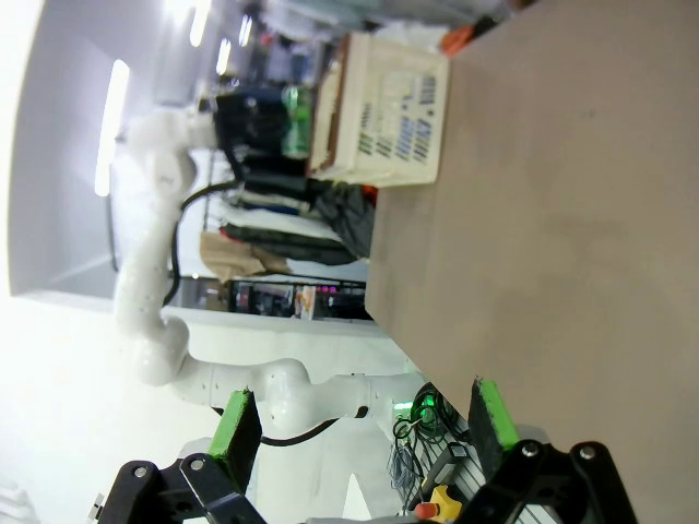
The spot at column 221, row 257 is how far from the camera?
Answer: Approximately 173 cm.
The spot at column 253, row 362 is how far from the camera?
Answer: Approximately 177 cm.
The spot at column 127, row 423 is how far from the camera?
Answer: Approximately 164 cm.
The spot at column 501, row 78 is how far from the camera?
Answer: Approximately 52 cm.
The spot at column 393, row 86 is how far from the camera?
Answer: Approximately 67 cm.
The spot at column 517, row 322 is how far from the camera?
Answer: Approximately 47 cm.
